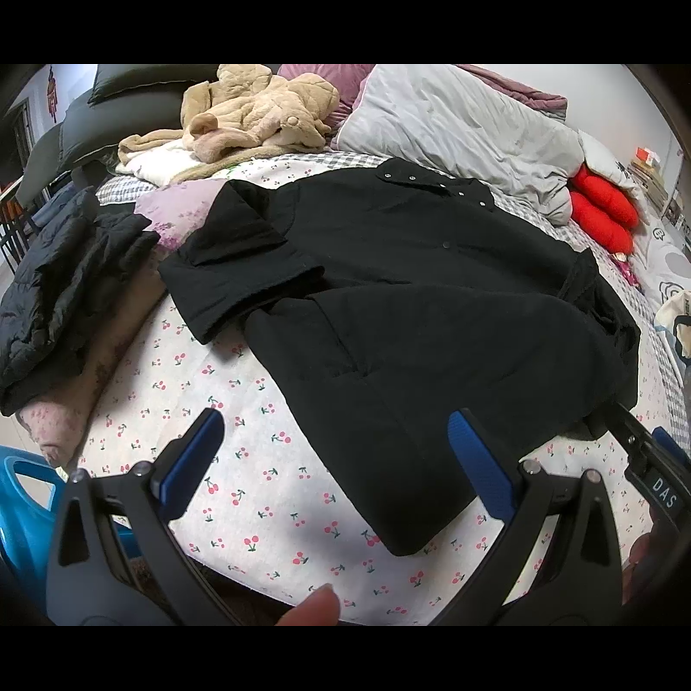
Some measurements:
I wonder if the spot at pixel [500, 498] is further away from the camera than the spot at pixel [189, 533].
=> nope
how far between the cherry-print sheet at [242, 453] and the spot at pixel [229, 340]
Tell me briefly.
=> Roughly 4.2 in in a straight line.
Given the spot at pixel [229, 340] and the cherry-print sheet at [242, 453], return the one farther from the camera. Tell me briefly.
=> the spot at pixel [229, 340]
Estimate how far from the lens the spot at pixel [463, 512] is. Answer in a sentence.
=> It's about 6.3 in away.
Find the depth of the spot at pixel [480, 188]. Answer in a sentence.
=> Its depth is about 15.1 in.
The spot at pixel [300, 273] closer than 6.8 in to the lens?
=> nope
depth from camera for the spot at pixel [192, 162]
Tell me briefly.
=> Looks like 19.2 in.
